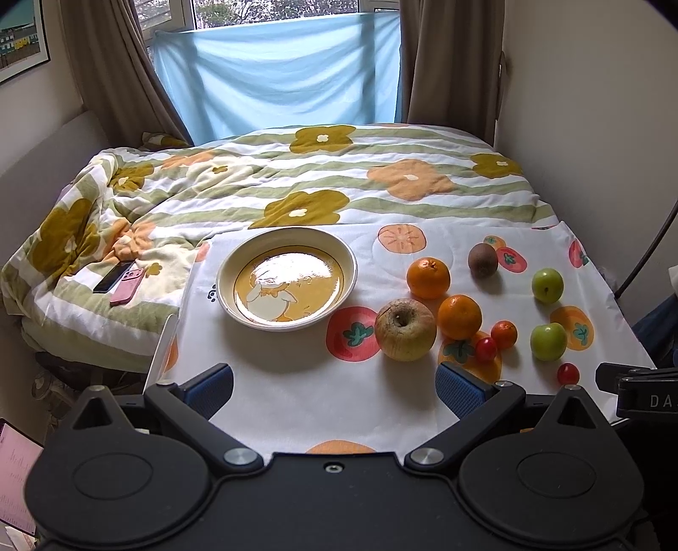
**With the least rotation, the arm should get the kiwi @ 483,261 off the edge of the image. Should the camera yaw left or right?
a: right
b: left**
b: left

**To grab the kiwi @ 483,261, should the gripper move toward the right or left side of the image?
a: right
b: left**
a: right

